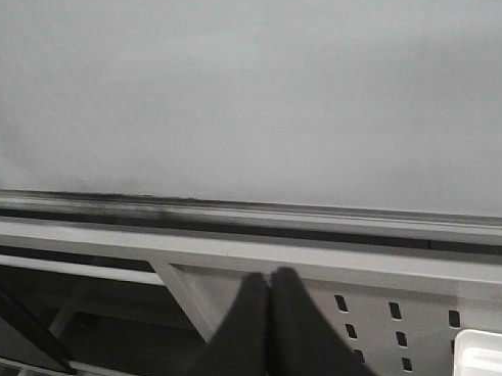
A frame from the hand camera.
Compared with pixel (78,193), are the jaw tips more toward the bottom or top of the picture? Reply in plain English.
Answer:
The jaw tips are nearer the bottom of the picture than pixel (78,193).
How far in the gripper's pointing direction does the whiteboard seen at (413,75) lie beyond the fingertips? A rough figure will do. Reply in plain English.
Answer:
Ignoring sideways offset, the whiteboard seen at (413,75) is ahead of the fingertips along the tool axis by 11 centimetres.
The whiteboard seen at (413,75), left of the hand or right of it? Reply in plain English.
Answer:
In the photo, the whiteboard seen at (413,75) is found to the right of the gripper.
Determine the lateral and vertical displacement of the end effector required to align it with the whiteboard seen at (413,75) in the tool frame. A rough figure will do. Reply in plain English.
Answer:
To line the gripper up with the whiteboard seen at (413,75) in its own frame, it should move 6 centimetres to the right and 4 centimetres up.
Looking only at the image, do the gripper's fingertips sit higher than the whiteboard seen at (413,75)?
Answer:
No.
